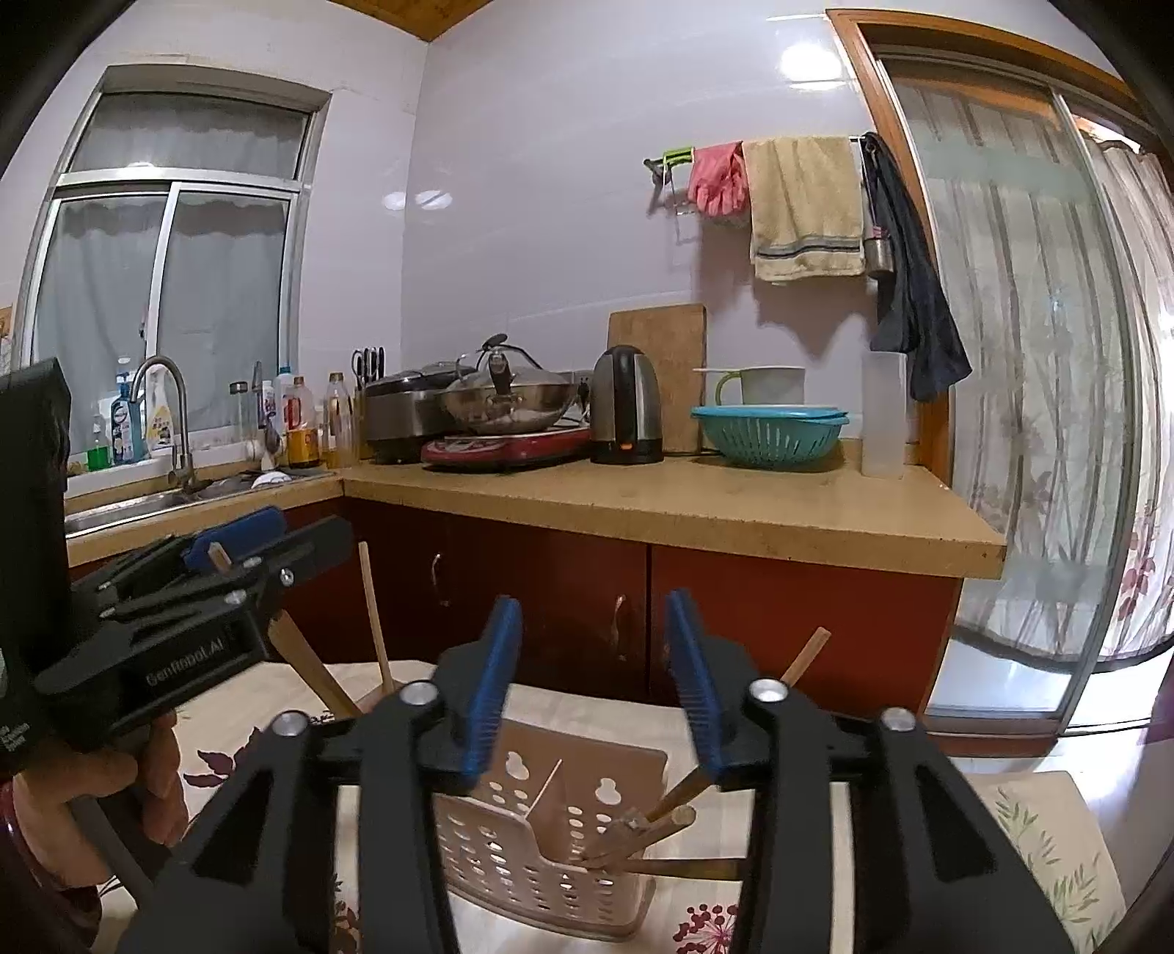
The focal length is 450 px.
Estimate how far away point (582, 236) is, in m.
1.11
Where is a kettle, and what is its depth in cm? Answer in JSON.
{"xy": [625, 395], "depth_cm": 82.4}
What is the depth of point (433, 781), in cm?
6.6
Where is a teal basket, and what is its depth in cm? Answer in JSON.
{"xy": [756, 435], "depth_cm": 72.8}
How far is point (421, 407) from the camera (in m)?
1.03
